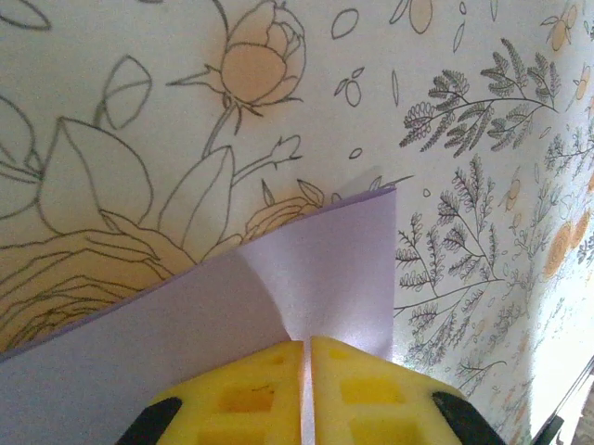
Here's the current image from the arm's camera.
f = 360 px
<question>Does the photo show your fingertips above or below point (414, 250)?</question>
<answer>Below</answer>
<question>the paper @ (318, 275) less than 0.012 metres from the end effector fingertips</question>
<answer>Nope</answer>
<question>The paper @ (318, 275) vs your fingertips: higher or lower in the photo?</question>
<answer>Higher</answer>
